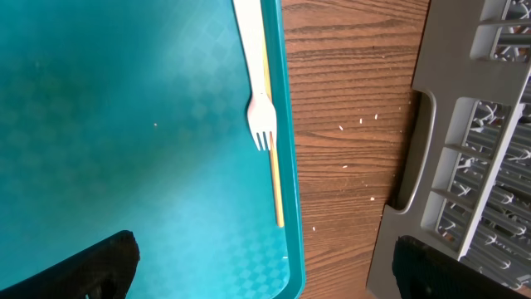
Query: Determine the left-right offset of the white fork from the fingertips.
Result: 5 millimeters left
Query: how far forward must the claw go to be level with the white fork
Result: 160 millimeters
Query: How far are the fingers' ends from the teal tray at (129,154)?
Result: 178 millimeters
